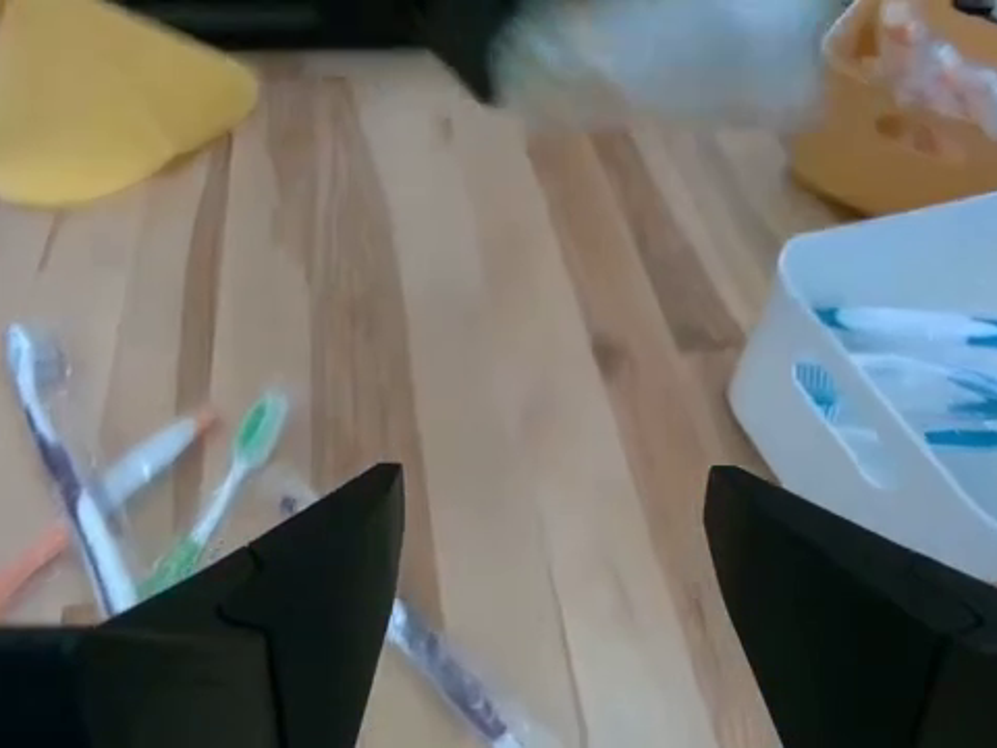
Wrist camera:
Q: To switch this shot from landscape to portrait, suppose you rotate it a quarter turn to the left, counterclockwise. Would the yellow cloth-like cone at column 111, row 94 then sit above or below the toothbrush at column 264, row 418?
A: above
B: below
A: B
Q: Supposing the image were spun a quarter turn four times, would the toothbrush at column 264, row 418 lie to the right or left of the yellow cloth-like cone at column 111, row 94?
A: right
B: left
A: A
